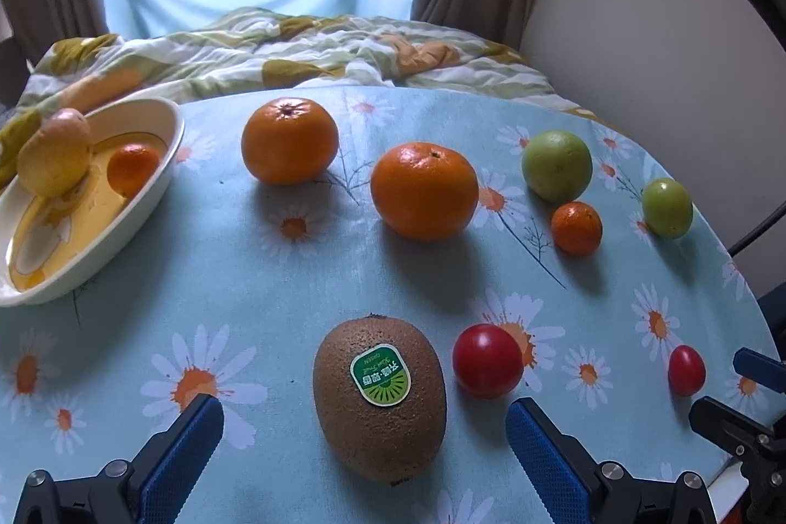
Q: What gripper opening do I need for the small orange mandarin at [424, 185]? Reply in plain English.
A: The small orange mandarin at [424, 185] is roughly 2.2 inches across.
Q: Ignore everything else; how wide is the kiwi at [394, 441]? Reply in plain English.
A: The real width of the kiwi at [394, 441] is roughly 1.8 inches.
Q: Who's closer to the camera, the bowl at [157, 117] or the kiwi at [394, 441]? Reply in plain English.
A: For the bowl at [157, 117] versus the kiwi at [394, 441], closer to the camera is the kiwi.
